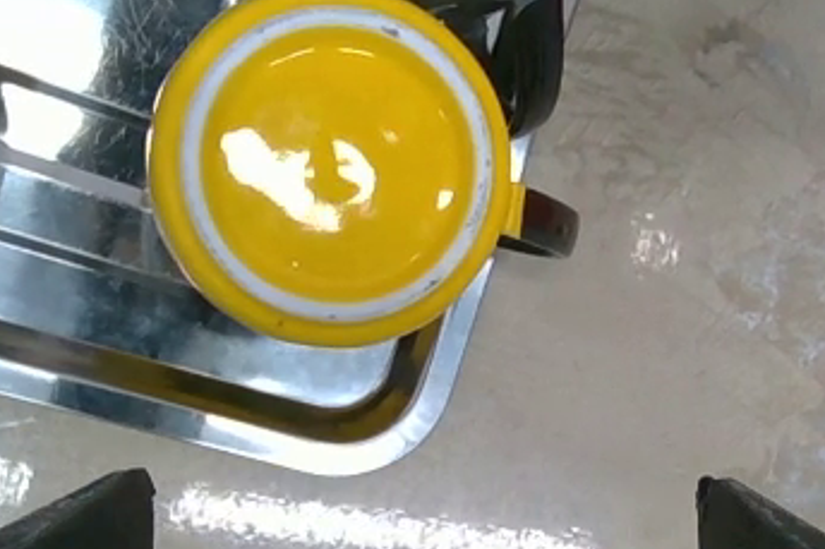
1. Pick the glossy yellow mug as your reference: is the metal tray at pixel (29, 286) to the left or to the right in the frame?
left
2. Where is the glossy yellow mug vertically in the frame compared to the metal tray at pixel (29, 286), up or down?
up
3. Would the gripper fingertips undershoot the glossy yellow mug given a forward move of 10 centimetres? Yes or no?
no
